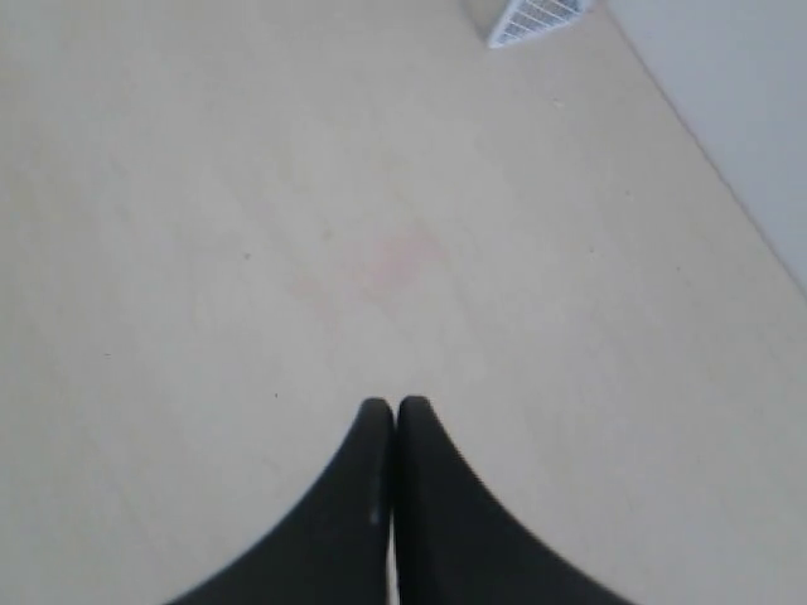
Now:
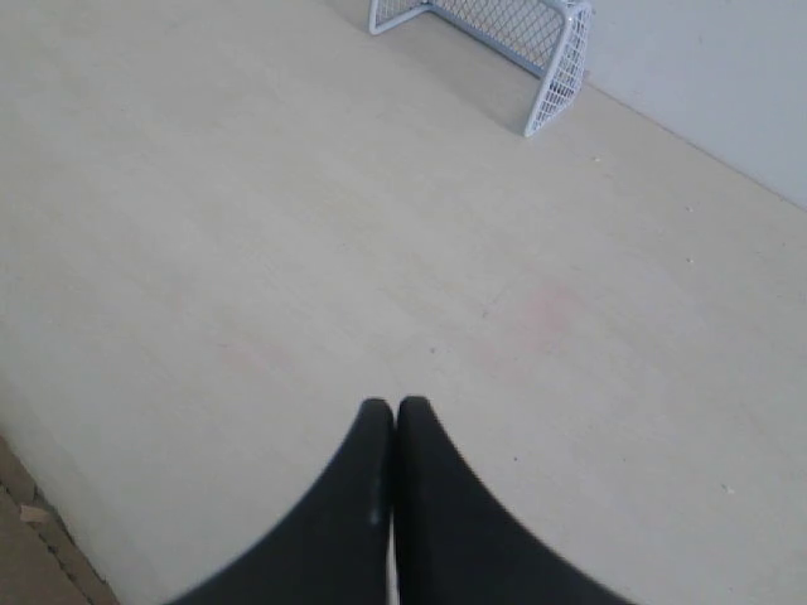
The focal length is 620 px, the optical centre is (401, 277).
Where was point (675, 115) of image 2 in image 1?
[676, 79]
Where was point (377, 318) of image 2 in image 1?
[204, 198]
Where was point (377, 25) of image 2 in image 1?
out of view
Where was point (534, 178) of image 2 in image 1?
[471, 99]
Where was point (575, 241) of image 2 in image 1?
[477, 188]
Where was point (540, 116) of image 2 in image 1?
[511, 28]
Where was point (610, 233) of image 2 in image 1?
[522, 193]
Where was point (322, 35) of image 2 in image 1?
out of view
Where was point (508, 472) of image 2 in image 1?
[260, 408]
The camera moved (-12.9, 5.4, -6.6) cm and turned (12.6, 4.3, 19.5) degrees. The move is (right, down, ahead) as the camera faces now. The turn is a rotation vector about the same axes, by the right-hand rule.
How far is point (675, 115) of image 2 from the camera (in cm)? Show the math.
Match in image 1: (676, 79)
Lens distortion: small
With the camera's turn undone = (676, 79) rotated by (-12.6, -4.3, -19.5) degrees = (557, 157)
Disparity in x = 557 - 675 = -118 px
Pixels from centre = 557 - 401 = 156 px
Depth = (focal length * move right - pixels from centre * move ahead) / disparity = (620 * (-12.9) - 156 * (-6.6)) / (-118) = (-7998 - (-1029.6)) / (-118) = -6968.4 / (-118) = 59.1 cm
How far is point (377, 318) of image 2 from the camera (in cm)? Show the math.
Match in image 1: (204, 198)
Lens distortion: small
With the camera's turn undone = (204, 198) rotated by (-12.6, -4.3, -19.5) degrees = (158, 413)
Disparity in x = 158 - 377 = -219 px
Pixels from centre = 158 - 401 = -243 px
Depth = (focal length * move right - pixels from centre * move ahead) / disparity = (620 * (-12.9) - (-243) * (-6.6)) / (-219) = (-7998 - 1603.8) / (-219) = -9601.8 / (-219) = 43.8 cm
